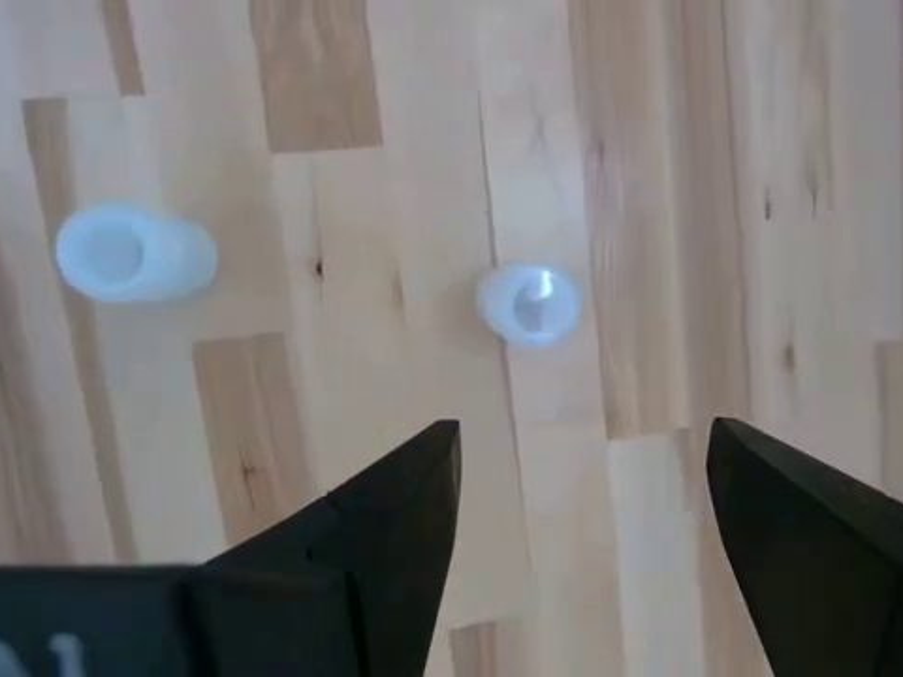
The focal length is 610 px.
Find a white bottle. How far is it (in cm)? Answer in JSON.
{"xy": [136, 256], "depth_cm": 19.6}
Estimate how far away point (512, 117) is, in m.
0.276
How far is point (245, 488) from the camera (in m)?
0.271
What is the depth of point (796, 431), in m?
0.325
